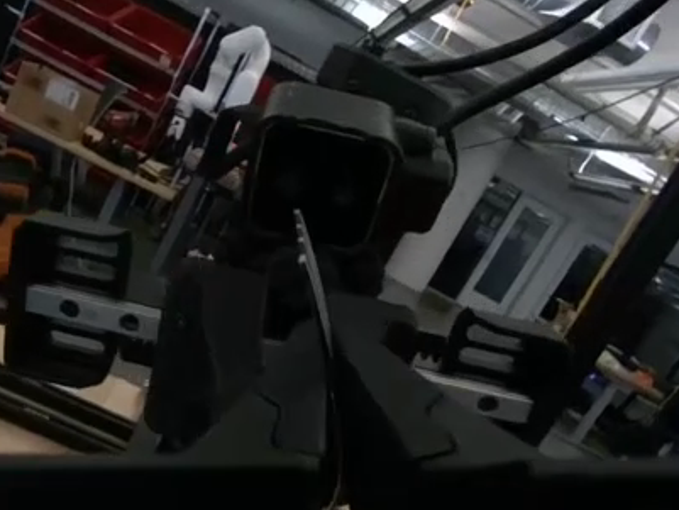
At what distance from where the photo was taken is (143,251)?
11.873 ft

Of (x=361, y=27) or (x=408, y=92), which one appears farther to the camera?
(x=361, y=27)

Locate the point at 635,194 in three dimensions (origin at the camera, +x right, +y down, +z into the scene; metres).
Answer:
(2.786, -0.576, 5.483)

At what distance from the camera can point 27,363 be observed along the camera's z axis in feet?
0.62

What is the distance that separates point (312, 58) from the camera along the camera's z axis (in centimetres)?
467.8

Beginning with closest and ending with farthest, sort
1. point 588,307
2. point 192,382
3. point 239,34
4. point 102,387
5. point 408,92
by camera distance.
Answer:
point 192,382, point 408,92, point 588,307, point 102,387, point 239,34

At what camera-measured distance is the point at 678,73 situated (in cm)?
425.7

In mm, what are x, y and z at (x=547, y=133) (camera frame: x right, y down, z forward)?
(1931, -1141, 5350)

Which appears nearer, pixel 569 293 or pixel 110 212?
pixel 110 212

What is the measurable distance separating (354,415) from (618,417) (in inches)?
218.43

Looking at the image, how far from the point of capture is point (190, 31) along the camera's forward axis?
3.73 metres

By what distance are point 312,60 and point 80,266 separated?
479.6cm

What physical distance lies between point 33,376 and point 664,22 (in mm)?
4730

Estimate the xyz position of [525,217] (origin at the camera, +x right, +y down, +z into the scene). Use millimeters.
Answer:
(1767, -356, 5469)

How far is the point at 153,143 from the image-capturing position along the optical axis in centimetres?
310.5

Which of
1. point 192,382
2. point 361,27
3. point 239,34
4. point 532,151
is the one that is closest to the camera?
point 192,382

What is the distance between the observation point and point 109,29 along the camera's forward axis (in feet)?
11.88

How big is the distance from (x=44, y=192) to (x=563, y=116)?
178.30 inches

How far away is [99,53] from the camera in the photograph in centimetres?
366.5

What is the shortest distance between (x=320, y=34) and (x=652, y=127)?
2916mm

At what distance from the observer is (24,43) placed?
365.0 cm

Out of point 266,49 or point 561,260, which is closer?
point 266,49

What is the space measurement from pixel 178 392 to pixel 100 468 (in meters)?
0.13
